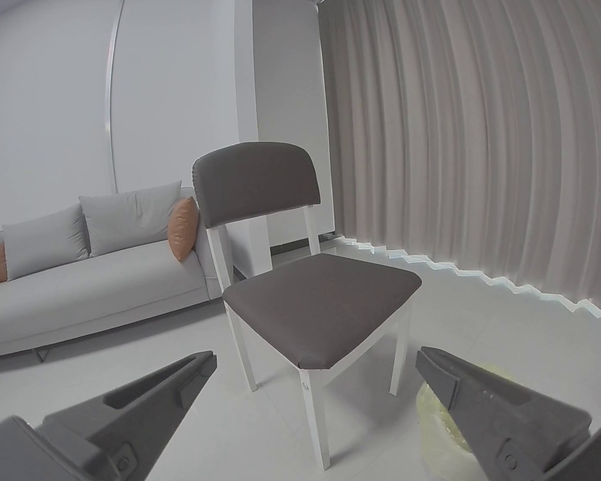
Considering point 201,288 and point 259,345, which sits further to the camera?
point 201,288

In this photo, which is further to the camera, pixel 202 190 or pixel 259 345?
pixel 259 345

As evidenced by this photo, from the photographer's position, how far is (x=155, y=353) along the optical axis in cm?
88.0

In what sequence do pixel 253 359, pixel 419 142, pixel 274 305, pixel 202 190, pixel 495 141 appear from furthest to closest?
pixel 419 142 → pixel 495 141 → pixel 253 359 → pixel 202 190 → pixel 274 305

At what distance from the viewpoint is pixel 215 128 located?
1.410 meters

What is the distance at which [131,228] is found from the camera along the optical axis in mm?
1207

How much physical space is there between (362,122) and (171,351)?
2248mm

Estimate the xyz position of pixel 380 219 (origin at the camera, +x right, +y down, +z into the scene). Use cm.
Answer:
(73.2, -19.8, 195.1)

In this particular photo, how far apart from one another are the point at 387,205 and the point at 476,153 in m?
0.834

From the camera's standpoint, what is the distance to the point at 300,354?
0.984 ft

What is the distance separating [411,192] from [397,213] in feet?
0.785

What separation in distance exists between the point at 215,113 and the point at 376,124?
1321mm

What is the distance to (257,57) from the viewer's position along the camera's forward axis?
171.0 cm

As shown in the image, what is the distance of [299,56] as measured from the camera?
1.927 metres

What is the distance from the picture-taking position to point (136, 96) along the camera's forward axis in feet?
4.002

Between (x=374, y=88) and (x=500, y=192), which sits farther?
(x=374, y=88)

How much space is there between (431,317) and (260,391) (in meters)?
0.866

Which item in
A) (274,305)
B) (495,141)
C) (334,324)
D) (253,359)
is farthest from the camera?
(495,141)

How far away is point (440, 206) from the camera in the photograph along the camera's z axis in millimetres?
1421

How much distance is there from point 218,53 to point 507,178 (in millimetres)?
2063

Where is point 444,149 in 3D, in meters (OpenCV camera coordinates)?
(1.009, -0.650, 1.309)

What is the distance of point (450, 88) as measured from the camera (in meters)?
1.169

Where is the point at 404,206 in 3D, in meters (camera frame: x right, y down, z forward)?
(0.879, -0.291, 1.737)
